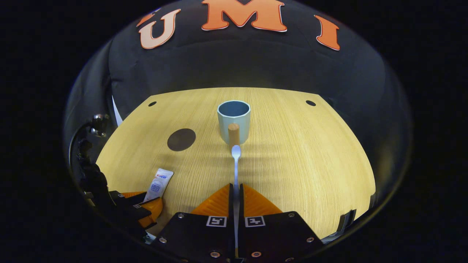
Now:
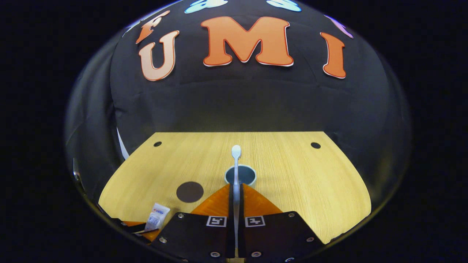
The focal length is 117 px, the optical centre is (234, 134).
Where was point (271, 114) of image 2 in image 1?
[266, 72]
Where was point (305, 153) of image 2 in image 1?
[301, 108]
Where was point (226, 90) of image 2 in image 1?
[222, 48]
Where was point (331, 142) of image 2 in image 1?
[326, 103]
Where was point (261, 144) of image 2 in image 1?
[256, 98]
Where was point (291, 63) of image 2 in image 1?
[285, 30]
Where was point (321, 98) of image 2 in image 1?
[315, 62]
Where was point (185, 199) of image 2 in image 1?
[175, 147]
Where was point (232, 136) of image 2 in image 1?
[226, 91]
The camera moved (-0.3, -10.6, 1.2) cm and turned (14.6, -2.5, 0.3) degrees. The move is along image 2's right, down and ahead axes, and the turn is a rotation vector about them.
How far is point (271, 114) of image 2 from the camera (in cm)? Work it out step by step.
Same point in image 1: (266, 72)
Lens distortion: too large to triangulate
Estimated depth ~ 52.2 cm
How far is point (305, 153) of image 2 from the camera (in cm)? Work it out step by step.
Same point in image 1: (301, 108)
Lens distortion: too large to triangulate
Estimated depth ~ 42.0 cm
